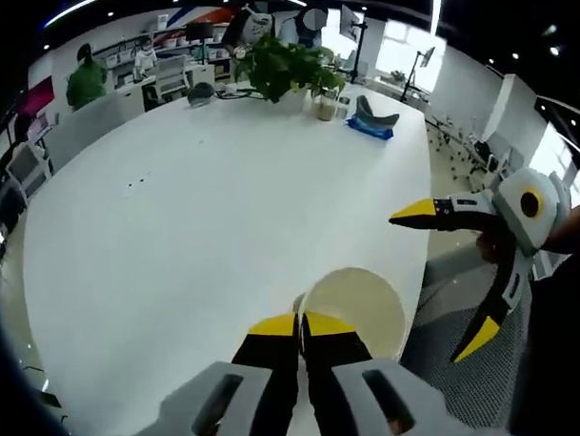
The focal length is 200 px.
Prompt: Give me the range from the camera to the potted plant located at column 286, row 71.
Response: 52.3 centimeters

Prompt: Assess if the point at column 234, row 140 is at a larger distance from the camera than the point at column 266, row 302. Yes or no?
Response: yes

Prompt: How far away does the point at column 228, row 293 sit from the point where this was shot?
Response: 24.8 centimeters

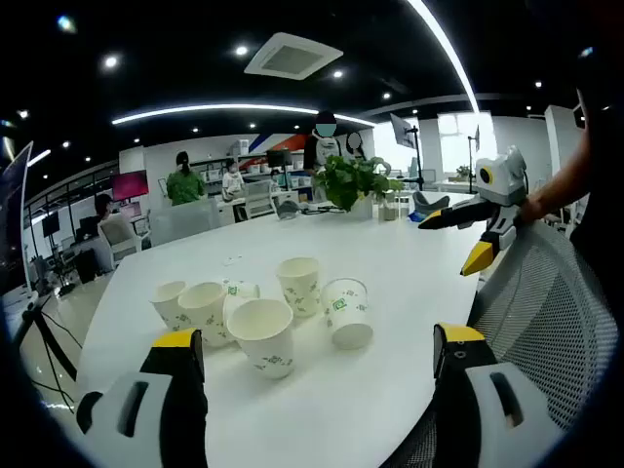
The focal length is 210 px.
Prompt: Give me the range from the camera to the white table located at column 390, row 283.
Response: 38.7 centimeters

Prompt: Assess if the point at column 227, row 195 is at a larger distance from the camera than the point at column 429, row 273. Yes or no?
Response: yes

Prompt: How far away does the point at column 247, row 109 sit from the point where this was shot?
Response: 415.0 centimeters

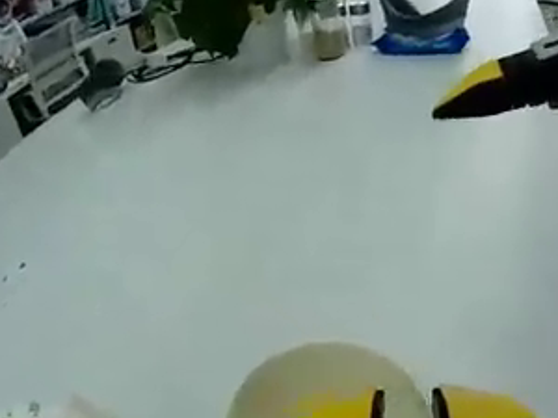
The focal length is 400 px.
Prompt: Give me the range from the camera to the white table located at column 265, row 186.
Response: 41.7 centimeters

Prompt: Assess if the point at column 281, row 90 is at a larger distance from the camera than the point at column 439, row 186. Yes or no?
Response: yes

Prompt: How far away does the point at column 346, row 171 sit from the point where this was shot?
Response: 40.2 centimeters

